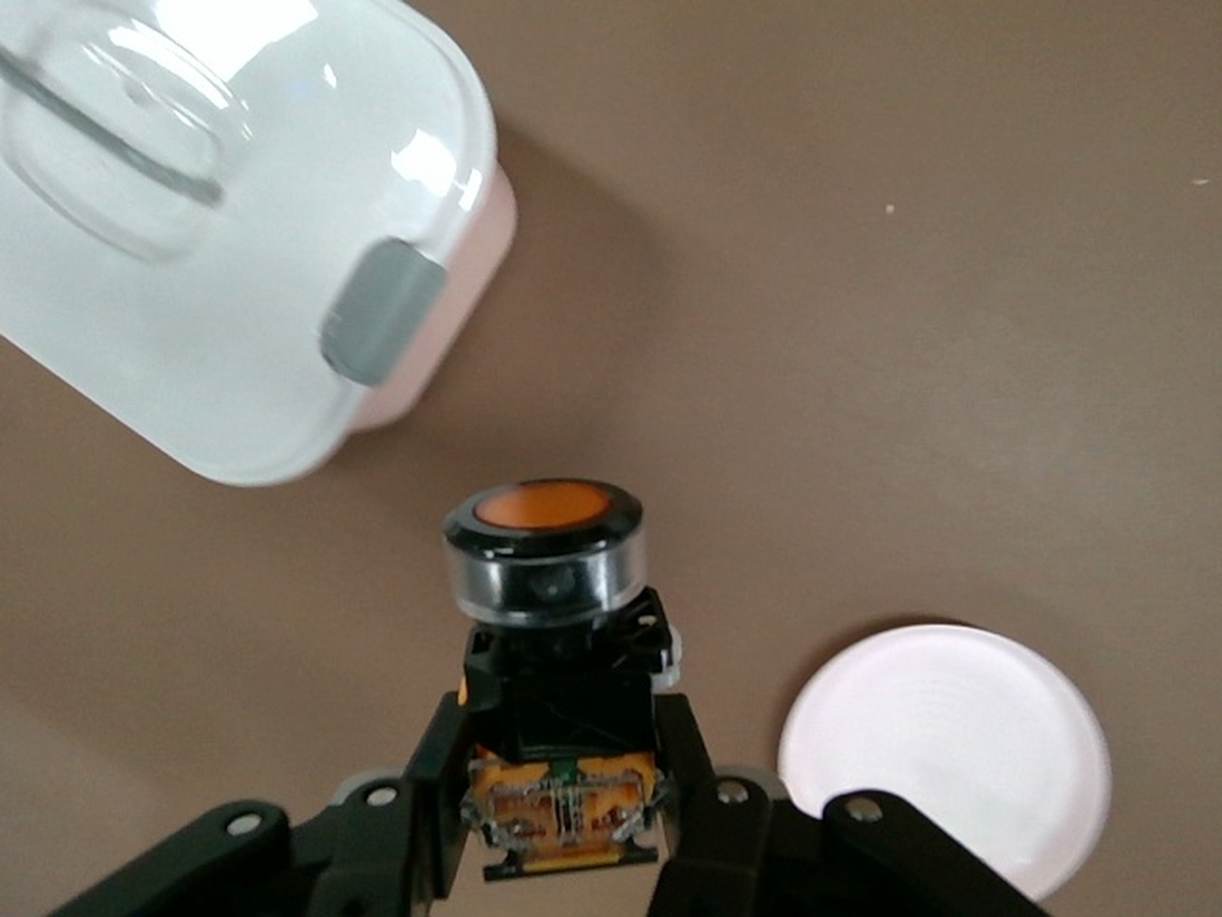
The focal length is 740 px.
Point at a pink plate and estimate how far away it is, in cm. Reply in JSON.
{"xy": [946, 755], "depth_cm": 45.5}
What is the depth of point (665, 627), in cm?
13.5
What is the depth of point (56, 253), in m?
0.358
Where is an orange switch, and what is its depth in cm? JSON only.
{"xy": [545, 554], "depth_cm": 12.1}
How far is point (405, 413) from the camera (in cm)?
49.5
